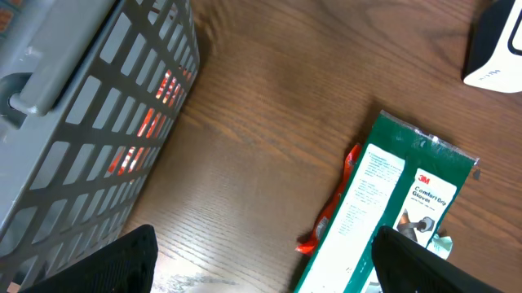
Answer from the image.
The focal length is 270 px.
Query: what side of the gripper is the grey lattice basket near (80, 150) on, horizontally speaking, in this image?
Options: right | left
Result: left
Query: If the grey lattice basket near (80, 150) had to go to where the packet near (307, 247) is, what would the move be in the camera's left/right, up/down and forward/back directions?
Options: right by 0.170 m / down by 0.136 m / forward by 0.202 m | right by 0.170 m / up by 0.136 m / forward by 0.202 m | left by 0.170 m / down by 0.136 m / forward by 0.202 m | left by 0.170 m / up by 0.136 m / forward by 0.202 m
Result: right by 0.170 m / down by 0.136 m / forward by 0.202 m
